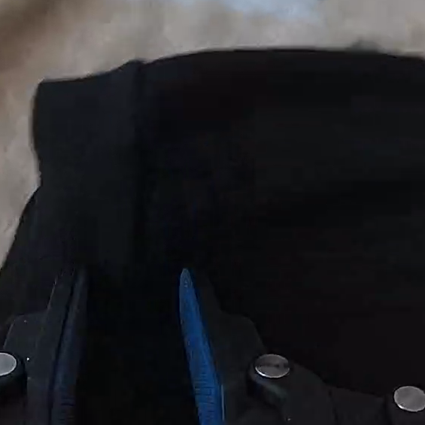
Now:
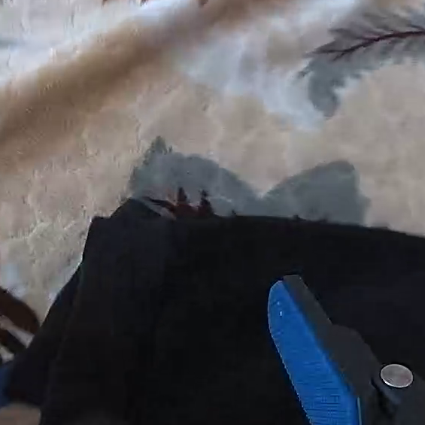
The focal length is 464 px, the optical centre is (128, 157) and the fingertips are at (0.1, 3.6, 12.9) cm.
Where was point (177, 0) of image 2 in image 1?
out of view
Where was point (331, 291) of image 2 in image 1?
[391, 199]
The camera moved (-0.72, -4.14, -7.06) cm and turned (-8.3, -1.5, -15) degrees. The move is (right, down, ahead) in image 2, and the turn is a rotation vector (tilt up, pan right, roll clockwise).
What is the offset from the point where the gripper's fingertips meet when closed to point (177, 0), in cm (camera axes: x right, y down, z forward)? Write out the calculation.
Same point in image 1: out of view, so can't triangulate
Depth ≈ 22.1 cm
Right of the camera ≈ 2.5 cm
Down from the camera ≈ -7.8 cm
Offset = (right, down, depth) - fingertips = (2.5, -7.8, 22.1) - (0.1, 3.6, 12.9) = (2.4, -11.4, 9.2) cm
Would the fingertips close on that exact spot? no
